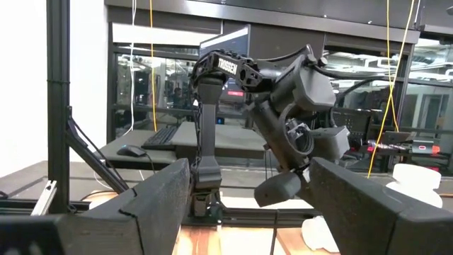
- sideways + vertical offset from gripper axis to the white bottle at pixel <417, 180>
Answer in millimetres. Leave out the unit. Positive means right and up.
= [244, -120]
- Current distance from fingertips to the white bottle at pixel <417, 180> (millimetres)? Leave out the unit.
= 319
